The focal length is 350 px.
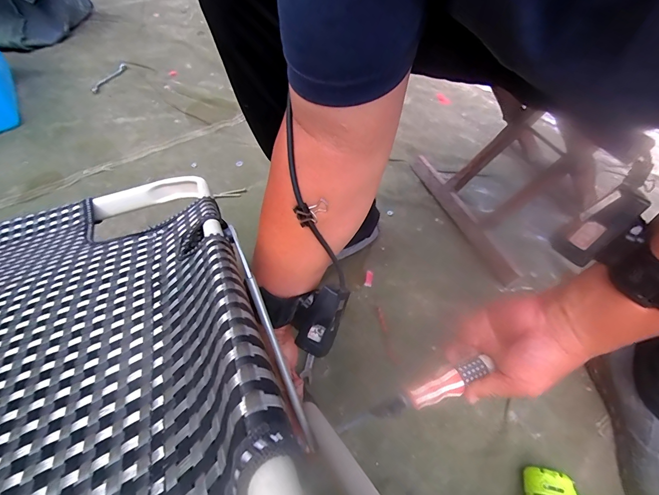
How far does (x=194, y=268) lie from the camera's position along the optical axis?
0.782 ft

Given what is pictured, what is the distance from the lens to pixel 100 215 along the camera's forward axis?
441 millimetres

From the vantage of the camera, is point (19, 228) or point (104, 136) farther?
point (104, 136)

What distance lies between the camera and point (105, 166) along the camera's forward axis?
0.70m

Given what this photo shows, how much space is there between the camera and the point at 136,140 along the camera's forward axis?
0.77 metres

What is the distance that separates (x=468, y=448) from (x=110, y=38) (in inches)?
54.77

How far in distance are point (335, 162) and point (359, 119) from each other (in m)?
0.04

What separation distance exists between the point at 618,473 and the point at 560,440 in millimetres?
67

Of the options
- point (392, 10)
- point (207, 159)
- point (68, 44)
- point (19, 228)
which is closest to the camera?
point (392, 10)

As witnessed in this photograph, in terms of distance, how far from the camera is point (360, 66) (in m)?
0.22

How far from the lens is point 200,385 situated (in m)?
0.16

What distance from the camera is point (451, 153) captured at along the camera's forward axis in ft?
2.57

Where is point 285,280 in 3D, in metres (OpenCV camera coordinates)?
(-0.042, 0.031, 0.326)

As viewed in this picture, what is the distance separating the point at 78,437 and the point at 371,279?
46.8 centimetres

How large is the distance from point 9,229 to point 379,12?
0.48m

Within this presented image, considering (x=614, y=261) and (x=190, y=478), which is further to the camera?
(x=614, y=261)

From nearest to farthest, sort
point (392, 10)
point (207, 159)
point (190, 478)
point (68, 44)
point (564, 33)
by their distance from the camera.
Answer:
point (190, 478), point (564, 33), point (392, 10), point (207, 159), point (68, 44)

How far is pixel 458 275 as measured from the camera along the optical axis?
24.18 inches

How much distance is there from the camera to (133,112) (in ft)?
2.69

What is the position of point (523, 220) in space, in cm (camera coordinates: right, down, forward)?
(37.3, -5.2, 69.3)

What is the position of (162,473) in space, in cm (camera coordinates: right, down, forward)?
(-6.8, 9.2, 13.7)

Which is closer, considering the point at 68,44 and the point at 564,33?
the point at 564,33

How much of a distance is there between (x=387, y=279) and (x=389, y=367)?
5.84 inches
